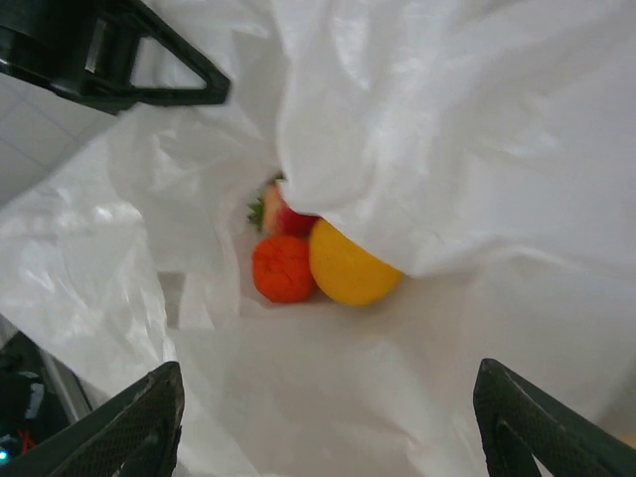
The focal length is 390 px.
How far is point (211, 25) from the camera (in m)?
0.223
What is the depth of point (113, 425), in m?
0.065
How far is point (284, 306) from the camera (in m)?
0.352
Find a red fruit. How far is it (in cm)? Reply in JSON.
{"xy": [272, 214], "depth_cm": 36.9}
